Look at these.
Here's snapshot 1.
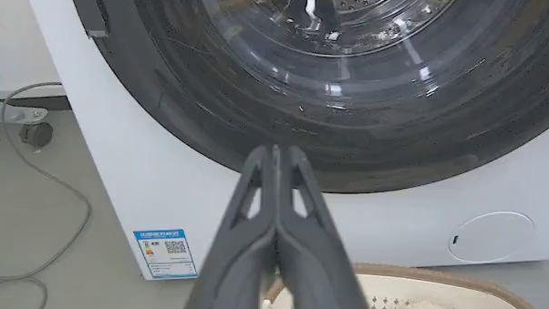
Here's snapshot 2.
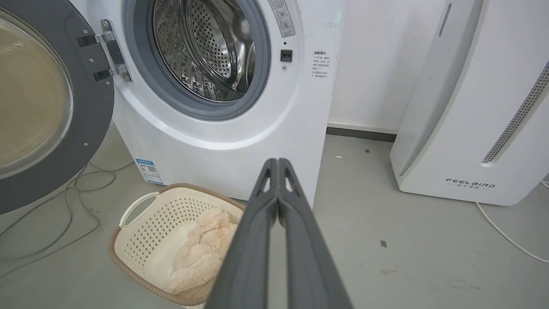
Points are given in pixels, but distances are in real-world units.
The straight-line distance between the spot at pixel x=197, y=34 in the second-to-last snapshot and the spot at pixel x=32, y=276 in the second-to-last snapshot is 0.567 m.
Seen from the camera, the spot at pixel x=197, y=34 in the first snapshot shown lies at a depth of 0.413 m.
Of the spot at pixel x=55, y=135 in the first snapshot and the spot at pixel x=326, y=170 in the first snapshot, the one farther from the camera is the spot at pixel x=55, y=135 in the first snapshot.
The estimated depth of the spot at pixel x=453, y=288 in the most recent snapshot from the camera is 0.504 m.
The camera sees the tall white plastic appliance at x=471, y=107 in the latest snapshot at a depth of 0.502 m.
